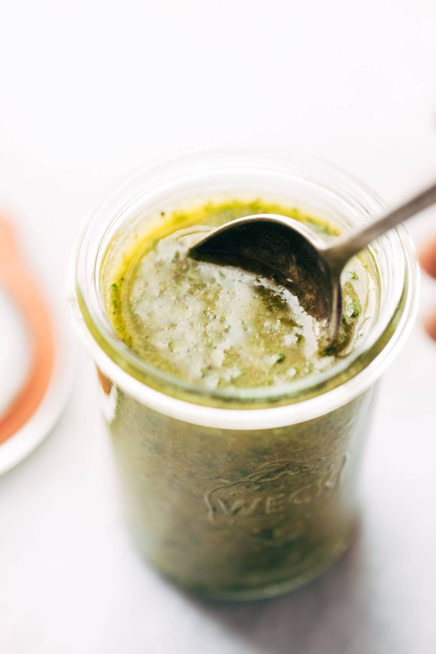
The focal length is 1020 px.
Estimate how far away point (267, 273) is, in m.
0.213
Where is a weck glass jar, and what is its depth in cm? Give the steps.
Location: (239, 441)
Opposite edges: (236, 153), (242, 598)
Apparent size = √((242 - 236)² + (598 - 153)²) = 445 px
Actual size ≈ 9.2 cm
Depth = focal length · actual size / apparent size = 1020 · 9.2 / 445 = 21.1 cm
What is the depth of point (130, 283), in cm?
21.7
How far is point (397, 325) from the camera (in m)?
0.197
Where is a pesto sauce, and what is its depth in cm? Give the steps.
Location: (225, 307)
Opposite edges: (105, 285), (366, 332)
Apparent size = √((366 - 105)² + (332 - 285)²) = 265 px
Actual size ≈ 5.4 cm
Depth = focal length · actual size / apparent size = 1020 · 5.4 / 265 = 20.8 cm
